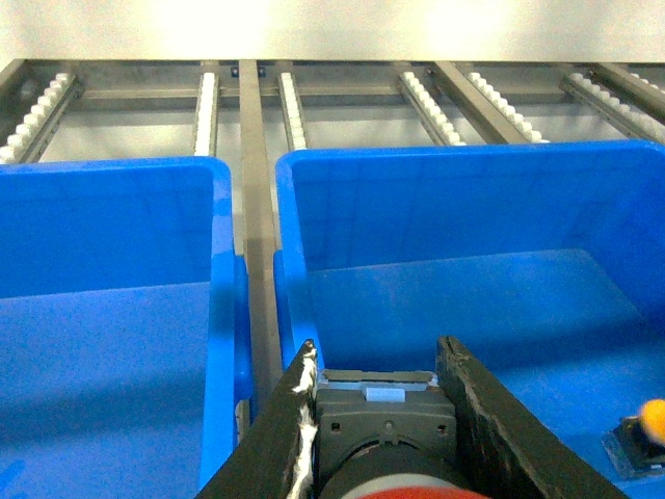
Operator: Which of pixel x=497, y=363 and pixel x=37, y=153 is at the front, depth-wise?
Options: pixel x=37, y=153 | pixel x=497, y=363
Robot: pixel x=497, y=363
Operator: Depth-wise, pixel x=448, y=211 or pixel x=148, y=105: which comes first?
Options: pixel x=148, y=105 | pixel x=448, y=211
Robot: pixel x=448, y=211
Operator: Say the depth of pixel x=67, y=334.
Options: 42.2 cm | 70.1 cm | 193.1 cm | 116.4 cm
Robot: 42.2 cm
